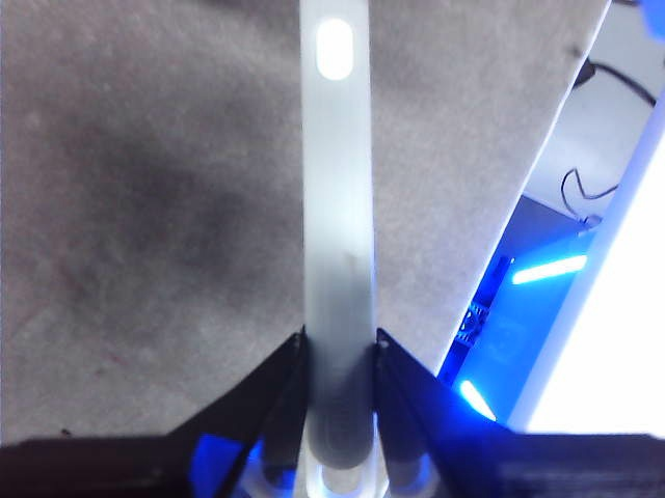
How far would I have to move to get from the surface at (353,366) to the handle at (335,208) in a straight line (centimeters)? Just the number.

3.9

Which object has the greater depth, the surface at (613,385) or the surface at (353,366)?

surface at (613,385)

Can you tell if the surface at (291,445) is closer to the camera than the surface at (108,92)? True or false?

true

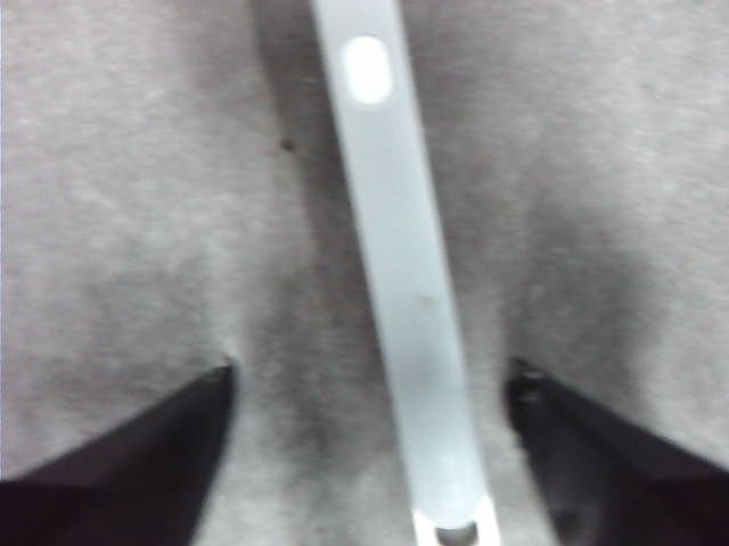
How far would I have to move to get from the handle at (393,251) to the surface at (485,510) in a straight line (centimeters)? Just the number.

6.1

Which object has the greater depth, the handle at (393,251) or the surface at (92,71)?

surface at (92,71)

